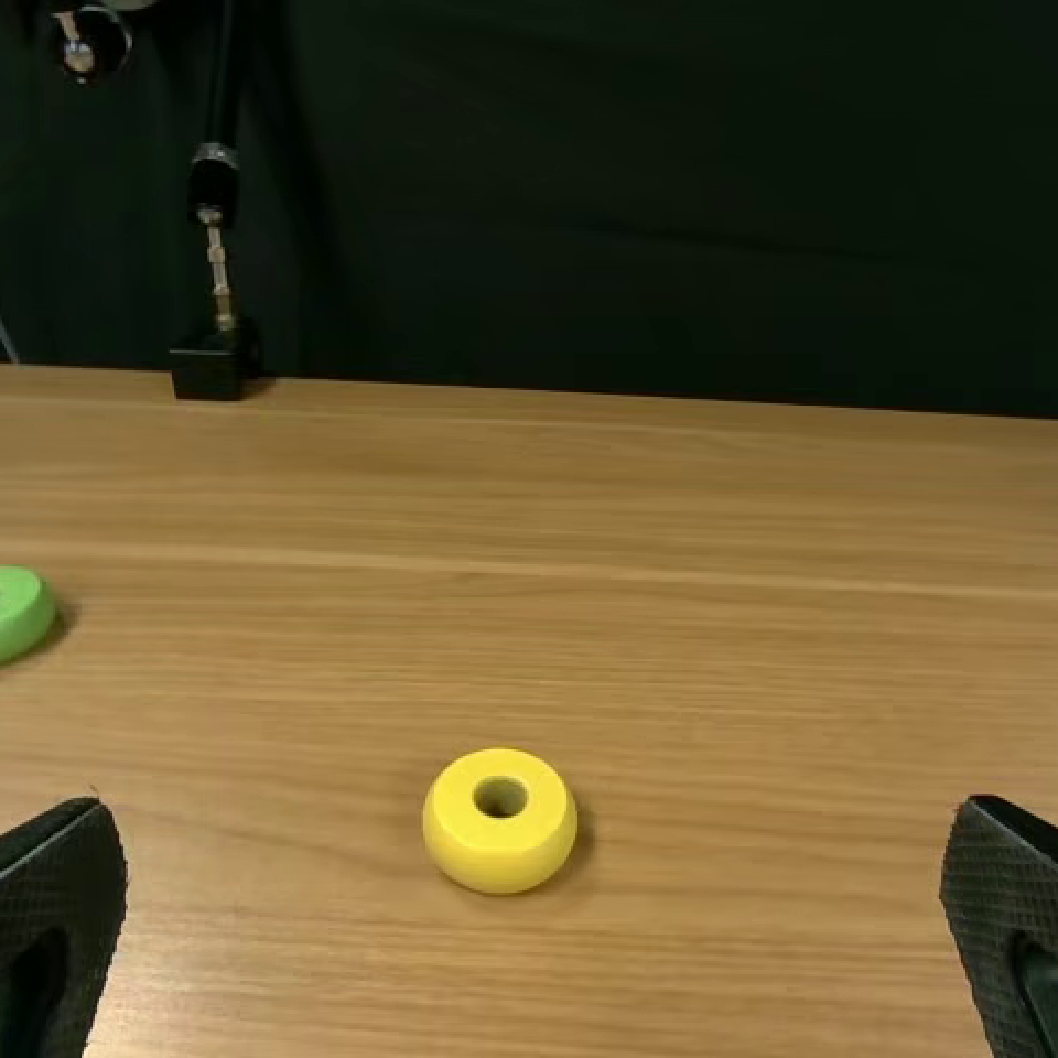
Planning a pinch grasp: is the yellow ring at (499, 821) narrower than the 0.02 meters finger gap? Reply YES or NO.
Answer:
NO
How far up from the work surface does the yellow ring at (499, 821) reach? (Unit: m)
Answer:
roughly 0.023 meters
